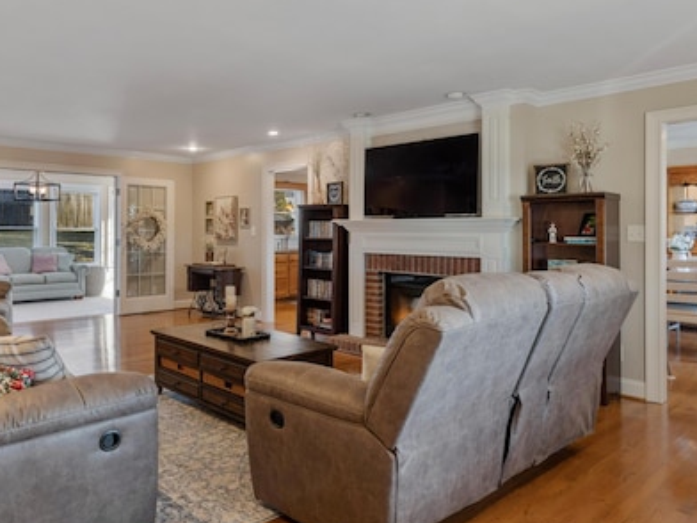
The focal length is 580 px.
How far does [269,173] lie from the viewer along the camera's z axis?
24.8 feet

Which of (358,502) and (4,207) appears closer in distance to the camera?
(358,502)

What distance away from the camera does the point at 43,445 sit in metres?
1.82

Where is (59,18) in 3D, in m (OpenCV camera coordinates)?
(-1.57, -1.32, 2.95)

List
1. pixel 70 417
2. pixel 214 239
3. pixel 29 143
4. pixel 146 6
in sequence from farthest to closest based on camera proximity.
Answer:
1. pixel 214 239
2. pixel 29 143
3. pixel 146 6
4. pixel 70 417

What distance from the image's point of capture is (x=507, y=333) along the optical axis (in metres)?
2.21

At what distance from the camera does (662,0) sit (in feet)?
10.2

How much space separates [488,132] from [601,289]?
2.47m

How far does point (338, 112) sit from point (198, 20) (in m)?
2.57

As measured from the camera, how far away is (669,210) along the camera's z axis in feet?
25.5

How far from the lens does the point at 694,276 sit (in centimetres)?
592

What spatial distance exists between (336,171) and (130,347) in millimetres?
2870

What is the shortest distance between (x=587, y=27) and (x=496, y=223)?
1828mm

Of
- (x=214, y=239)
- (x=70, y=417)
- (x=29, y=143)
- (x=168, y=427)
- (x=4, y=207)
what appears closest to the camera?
(x=70, y=417)

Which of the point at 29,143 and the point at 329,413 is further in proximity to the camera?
the point at 29,143

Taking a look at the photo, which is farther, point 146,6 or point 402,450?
point 146,6

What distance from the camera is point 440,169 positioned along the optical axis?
5331 millimetres

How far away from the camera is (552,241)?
16.3 ft

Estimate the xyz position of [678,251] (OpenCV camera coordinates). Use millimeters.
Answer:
(3828, -132, 7560)

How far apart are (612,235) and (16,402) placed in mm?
4220

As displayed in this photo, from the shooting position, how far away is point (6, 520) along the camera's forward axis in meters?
1.75

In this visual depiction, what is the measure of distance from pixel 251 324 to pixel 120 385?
74.0 inches

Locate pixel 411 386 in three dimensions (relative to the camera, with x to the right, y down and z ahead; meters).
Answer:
(0.19, 0.40, 1.93)
